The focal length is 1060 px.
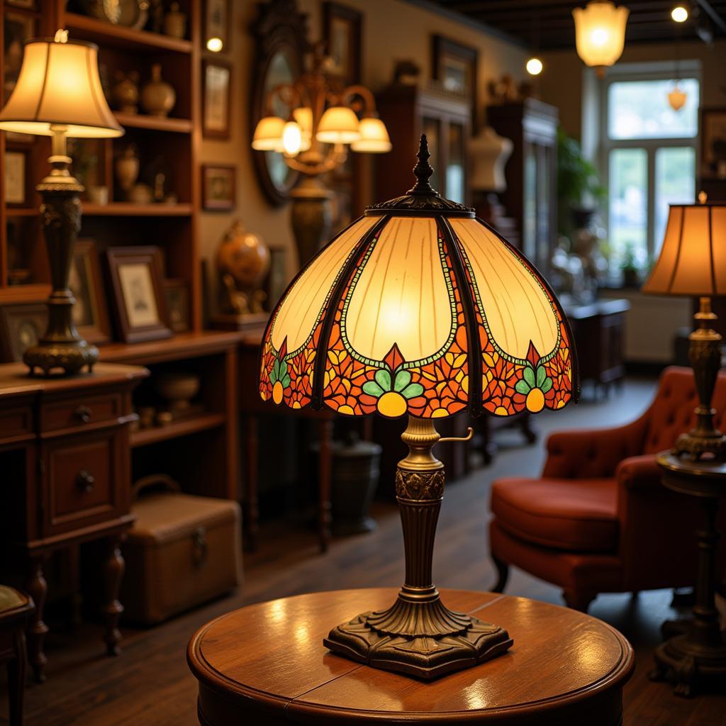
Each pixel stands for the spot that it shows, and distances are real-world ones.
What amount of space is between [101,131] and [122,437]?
962 mm

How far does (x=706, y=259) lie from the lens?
3.00 m

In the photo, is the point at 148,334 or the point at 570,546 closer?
the point at 570,546

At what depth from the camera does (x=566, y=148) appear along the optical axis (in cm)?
913

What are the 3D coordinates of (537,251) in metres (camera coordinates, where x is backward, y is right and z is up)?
(-7.80, 1.29, 0.82)

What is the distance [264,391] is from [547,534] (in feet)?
6.92

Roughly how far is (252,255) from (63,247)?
4.65 feet

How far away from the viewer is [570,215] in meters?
9.46

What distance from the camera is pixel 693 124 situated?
9.92 m

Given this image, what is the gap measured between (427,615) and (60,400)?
71.3 inches

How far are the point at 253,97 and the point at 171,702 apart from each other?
299 centimetres

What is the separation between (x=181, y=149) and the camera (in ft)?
14.3

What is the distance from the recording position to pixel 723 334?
7.29 meters

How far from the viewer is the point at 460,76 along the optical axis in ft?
24.5

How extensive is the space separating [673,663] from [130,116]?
2703mm

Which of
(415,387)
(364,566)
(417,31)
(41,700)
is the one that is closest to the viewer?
(415,387)

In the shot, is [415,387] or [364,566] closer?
[415,387]

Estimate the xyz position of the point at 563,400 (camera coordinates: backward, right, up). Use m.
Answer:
(-1.53, 0.29, -0.05)

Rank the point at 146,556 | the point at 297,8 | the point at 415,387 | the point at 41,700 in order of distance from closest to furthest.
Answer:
the point at 415,387
the point at 41,700
the point at 146,556
the point at 297,8

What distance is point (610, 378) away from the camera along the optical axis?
8.61m

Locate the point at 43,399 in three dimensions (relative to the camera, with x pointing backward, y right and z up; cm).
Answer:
(-310, -94, -11)

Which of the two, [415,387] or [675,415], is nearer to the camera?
[415,387]

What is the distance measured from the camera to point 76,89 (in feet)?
9.99
